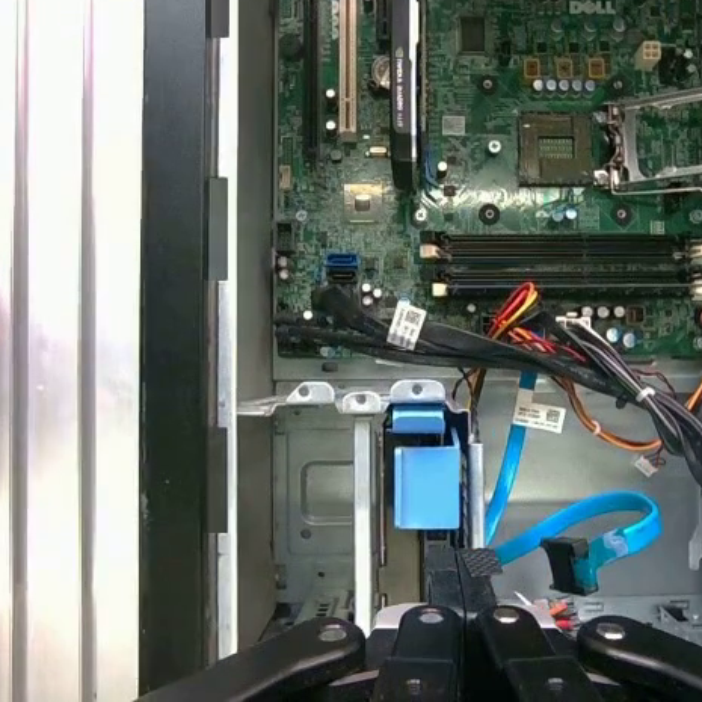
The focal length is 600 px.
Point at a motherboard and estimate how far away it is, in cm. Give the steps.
Pixel: (468, 144)
Opposite edges: (276, 162), (679, 167)
Size in the image = √((679 − 276)² + (167 − 162)²) = 403 px
True size ≈ 22.3 cm
Distance from the camera = focal length × true size / size in the image = 600 × 22.3 / 403 = 33.2 cm
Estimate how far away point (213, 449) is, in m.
0.179
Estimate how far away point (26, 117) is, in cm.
35.3
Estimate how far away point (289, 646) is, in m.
0.101
